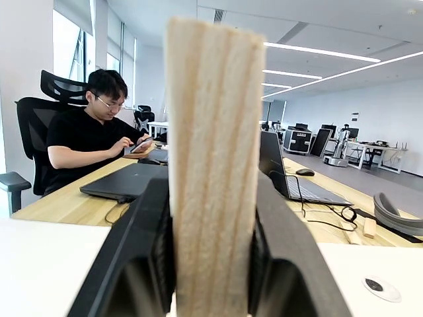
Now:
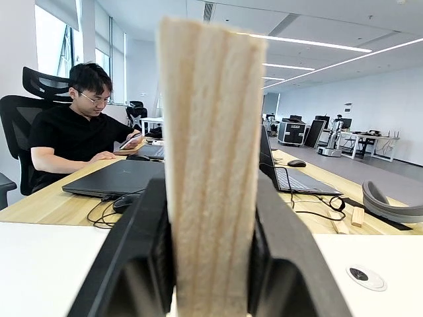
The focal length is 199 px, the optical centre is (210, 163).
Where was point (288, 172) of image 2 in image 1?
[298, 181]
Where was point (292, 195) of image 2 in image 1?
[303, 204]
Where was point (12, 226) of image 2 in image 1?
[34, 225]
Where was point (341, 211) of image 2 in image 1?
[352, 221]
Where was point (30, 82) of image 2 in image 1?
[48, 84]
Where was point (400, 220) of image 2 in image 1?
[412, 233]
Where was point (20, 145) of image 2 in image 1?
[34, 146]
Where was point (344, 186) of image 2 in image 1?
[354, 197]
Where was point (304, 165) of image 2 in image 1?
[312, 174]
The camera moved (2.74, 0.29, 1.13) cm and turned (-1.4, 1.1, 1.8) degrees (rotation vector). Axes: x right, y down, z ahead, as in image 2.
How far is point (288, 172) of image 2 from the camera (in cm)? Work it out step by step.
Same point in image 1: (298, 181)
Lens distortion: small
Without the rotation = (298, 181) rotated by (1.4, -1.1, -1.8) degrees = (294, 173)
Disparity in x = 294 - 288 = 6 px, too small to triangulate
Estimated depth ≈ 98.2 cm
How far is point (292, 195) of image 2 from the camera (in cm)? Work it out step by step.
Same point in image 1: (303, 204)
Lens distortion: small
Without the rotation = (303, 204) rotated by (1.4, -1.1, -1.8) degrees = (299, 196)
Disparity in x = 299 - 292 = 7 px, too small to triangulate
Estimated depth ≈ 69.3 cm
